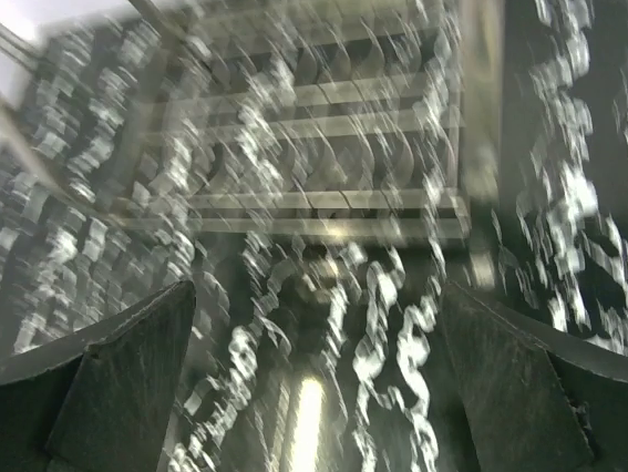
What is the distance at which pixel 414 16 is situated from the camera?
0.49m

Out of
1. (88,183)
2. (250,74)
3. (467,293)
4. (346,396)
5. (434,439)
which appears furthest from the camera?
(88,183)

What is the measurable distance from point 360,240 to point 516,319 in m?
0.33

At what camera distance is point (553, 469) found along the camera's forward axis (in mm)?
78

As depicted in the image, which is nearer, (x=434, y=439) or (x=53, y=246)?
(x=434, y=439)

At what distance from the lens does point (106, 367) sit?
0.297 ft

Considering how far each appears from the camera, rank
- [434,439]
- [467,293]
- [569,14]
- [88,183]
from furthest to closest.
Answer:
[88,183] → [569,14] → [434,439] → [467,293]

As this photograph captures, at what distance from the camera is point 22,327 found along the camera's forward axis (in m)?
0.55

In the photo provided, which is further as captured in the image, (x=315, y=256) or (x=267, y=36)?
(x=267, y=36)

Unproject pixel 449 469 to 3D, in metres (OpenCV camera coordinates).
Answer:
(0.107, 0.185, 0.339)

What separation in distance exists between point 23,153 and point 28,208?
0.29 m

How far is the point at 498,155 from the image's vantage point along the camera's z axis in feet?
1.33

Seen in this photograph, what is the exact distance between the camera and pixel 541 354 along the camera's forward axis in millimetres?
83

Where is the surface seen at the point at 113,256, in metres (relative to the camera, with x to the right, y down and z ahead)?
(-0.248, 0.025, 0.538)

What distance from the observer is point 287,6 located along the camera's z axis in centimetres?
57.4

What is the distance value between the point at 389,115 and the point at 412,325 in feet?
0.73

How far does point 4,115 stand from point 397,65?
382 mm

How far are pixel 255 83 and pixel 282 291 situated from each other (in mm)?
275

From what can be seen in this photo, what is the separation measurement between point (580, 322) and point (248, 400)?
29.9 cm

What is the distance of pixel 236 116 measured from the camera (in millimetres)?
541

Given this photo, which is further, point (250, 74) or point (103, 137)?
point (103, 137)

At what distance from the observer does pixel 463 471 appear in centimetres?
33.5

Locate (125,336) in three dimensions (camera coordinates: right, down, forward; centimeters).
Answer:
(-4.3, 2.3, 9.9)
